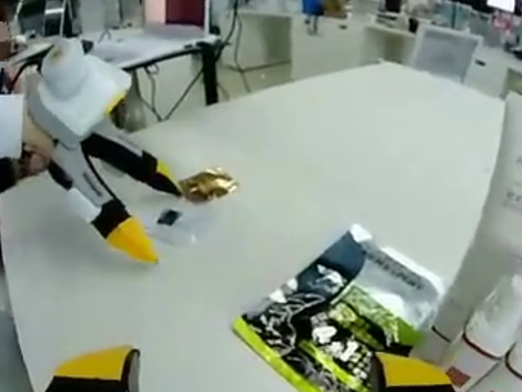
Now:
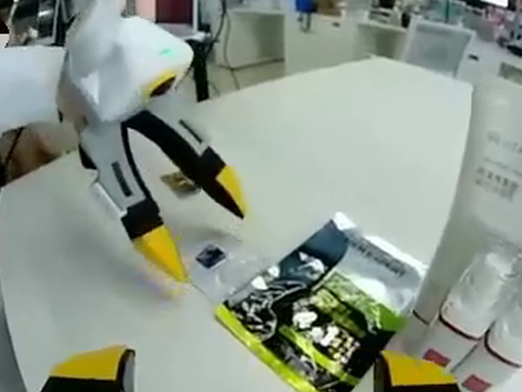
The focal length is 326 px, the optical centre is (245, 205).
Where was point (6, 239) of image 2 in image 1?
[10, 241]
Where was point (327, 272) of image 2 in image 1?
[346, 286]
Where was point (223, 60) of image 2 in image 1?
[233, 62]
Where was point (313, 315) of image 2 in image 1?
[333, 330]
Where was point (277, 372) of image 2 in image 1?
[296, 387]
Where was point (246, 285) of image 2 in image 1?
[265, 299]
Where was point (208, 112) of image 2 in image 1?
[215, 117]
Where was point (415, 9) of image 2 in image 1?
[421, 14]
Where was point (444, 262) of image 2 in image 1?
[468, 281]
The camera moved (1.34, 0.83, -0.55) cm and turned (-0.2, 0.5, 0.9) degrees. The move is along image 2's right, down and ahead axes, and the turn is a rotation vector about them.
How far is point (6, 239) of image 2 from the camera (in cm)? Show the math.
Same point in image 1: (10, 241)
Lens distortion: too large to triangulate
Depth by eye ≈ 32.2 cm
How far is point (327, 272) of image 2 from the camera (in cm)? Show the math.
Same point in image 1: (346, 286)
Lens distortion: too large to triangulate
Depth by eye ≈ 26.1 cm
